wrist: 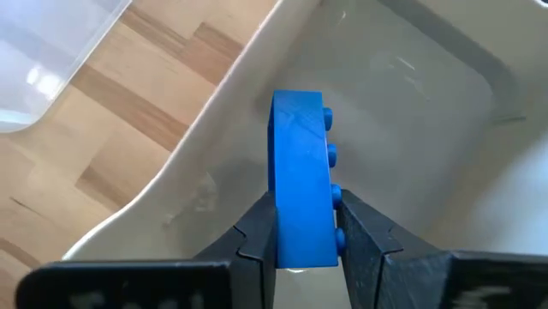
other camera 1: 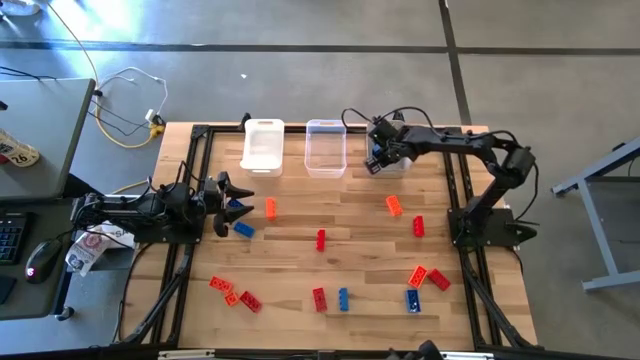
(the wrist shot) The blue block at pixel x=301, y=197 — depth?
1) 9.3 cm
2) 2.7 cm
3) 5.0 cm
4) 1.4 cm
1
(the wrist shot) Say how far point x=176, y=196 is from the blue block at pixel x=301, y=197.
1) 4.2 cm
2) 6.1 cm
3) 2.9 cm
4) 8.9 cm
4
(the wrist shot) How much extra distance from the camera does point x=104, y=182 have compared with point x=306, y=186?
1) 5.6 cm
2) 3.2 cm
1
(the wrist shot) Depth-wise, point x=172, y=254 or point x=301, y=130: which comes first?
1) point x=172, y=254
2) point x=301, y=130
2
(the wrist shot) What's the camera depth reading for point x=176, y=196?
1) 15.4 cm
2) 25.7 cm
1
